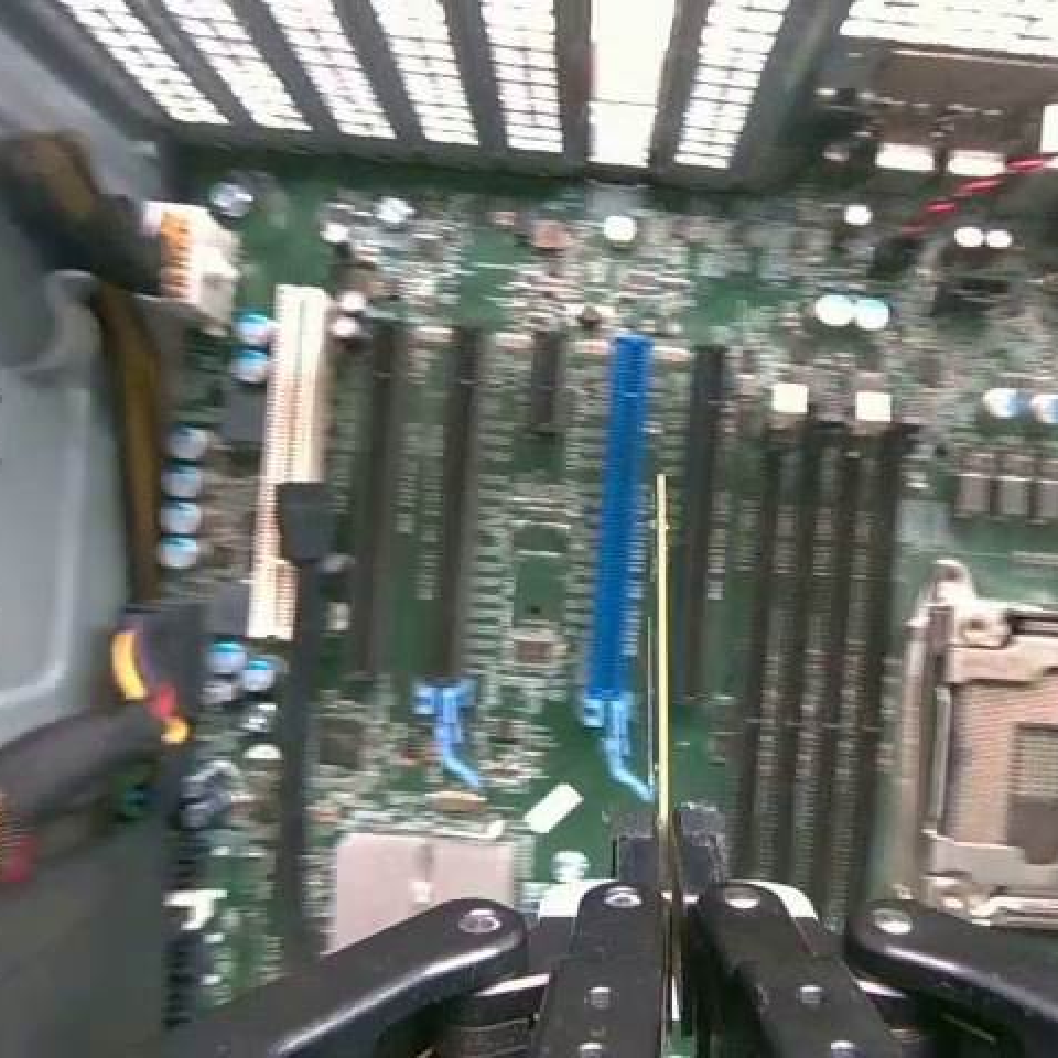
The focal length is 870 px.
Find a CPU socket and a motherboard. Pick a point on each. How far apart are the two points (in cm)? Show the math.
CPU socket: pixel (1039, 787), depth ~ 22.5 cm
Motherboard: pixel (931, 452), depth ~ 22.7 cm
Gap in the image plane ~ 9.2 cm
Depth gap = 22.7 - 22.5 = 0.2 cm
Distance = sqrt(gap in the image plane**2 + depth gap**2) = sqrt(9.2**2 + 0.2**2) = 9.2 cm
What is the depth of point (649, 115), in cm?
19.2
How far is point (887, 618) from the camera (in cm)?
22.4
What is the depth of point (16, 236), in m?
0.169
